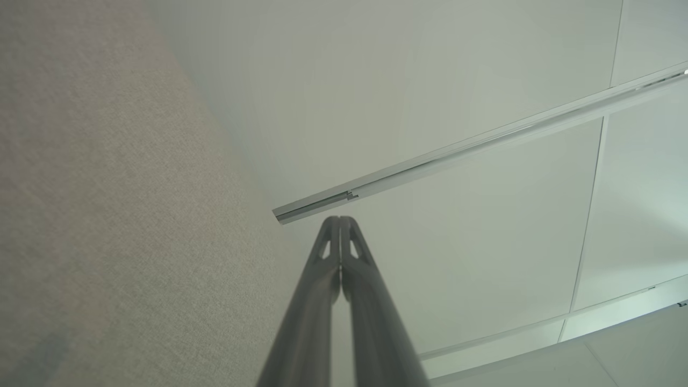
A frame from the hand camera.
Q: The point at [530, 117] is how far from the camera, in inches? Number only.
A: 28.8
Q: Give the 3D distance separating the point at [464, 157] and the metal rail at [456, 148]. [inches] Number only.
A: 1.8
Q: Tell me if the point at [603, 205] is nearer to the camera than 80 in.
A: Yes.
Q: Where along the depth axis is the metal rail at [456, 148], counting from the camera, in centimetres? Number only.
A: 76.2
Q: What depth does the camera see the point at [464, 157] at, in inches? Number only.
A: 30.7
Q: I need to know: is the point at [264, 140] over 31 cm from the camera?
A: Yes.
